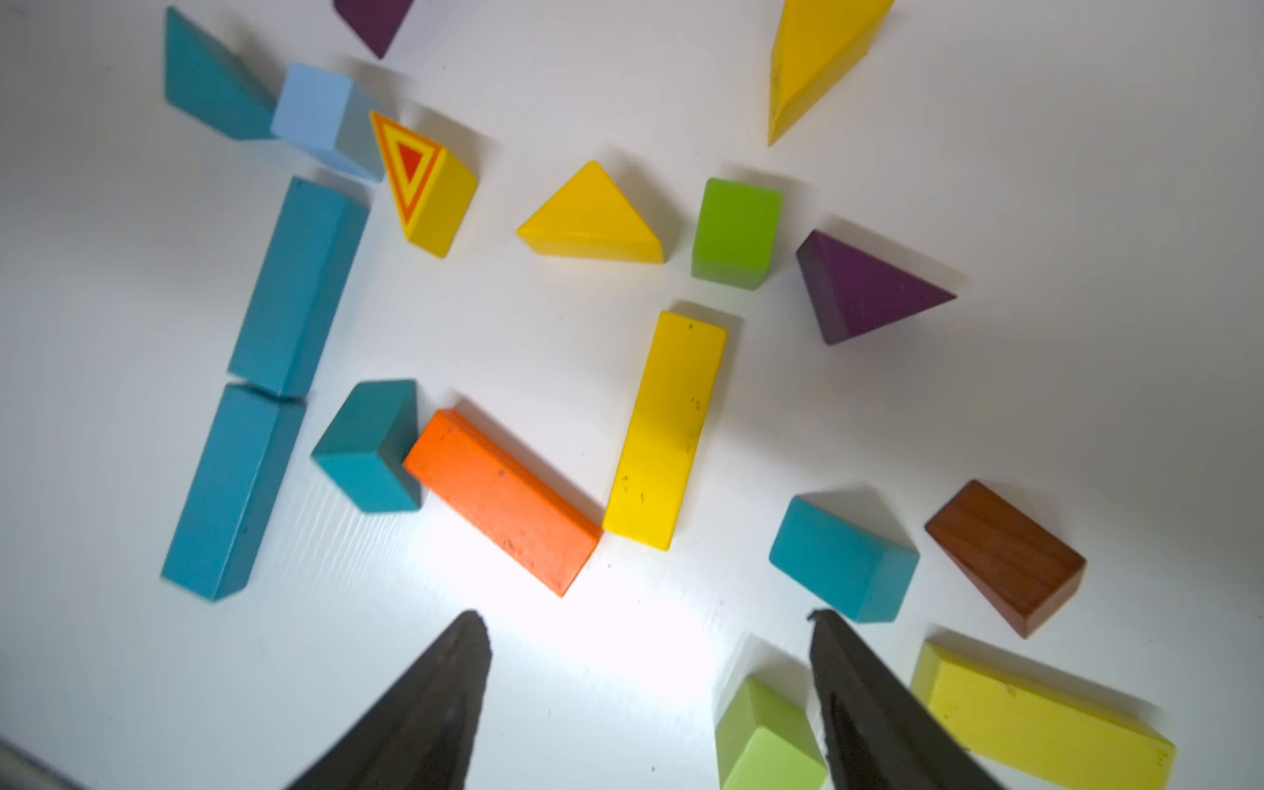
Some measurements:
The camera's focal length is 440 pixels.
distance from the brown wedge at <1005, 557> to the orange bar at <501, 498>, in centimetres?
roughly 20.6 centimetres
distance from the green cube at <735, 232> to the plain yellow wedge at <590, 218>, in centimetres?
roughly 5.8 centimetres
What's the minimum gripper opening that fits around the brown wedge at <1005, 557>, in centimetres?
roughly 3.3 centimetres
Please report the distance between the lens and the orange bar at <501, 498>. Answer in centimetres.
roughly 19.5 centimetres
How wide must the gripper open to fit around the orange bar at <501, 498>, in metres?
roughly 0.032 metres
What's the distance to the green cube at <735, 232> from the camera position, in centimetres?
roughly 17.4 centimetres
